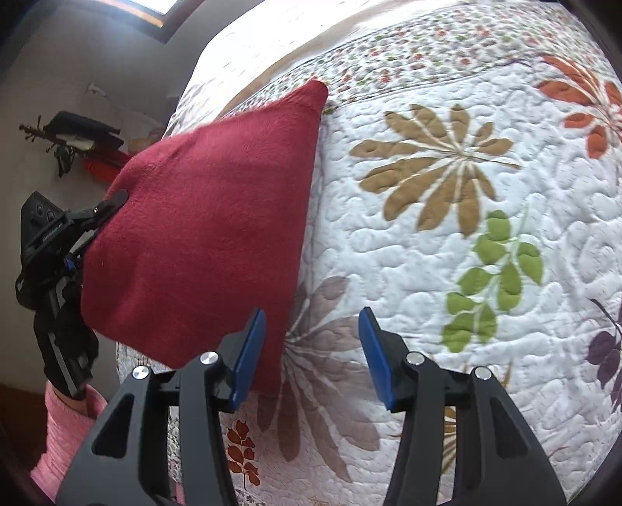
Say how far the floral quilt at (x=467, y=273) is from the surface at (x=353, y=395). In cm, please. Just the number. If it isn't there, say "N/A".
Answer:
11.7
